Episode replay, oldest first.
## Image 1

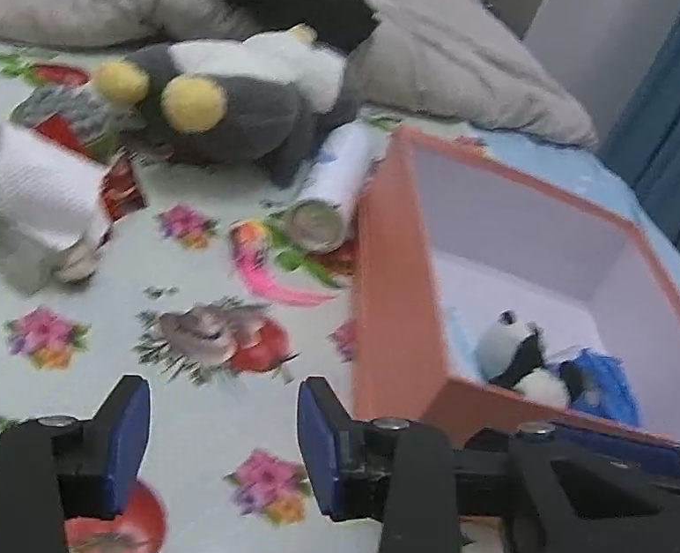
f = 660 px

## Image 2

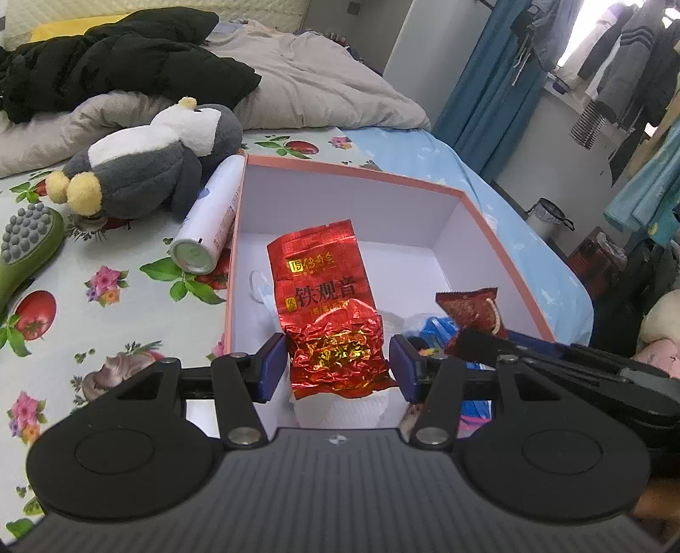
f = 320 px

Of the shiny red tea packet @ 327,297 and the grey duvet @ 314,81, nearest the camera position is the shiny red tea packet.
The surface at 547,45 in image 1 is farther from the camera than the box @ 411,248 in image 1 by 170cm.
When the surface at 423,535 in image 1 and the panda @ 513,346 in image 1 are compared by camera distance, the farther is the panda @ 513,346 in image 1.
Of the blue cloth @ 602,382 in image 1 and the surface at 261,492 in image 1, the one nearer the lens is the surface at 261,492 in image 1.
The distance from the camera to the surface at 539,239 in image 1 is 71cm.
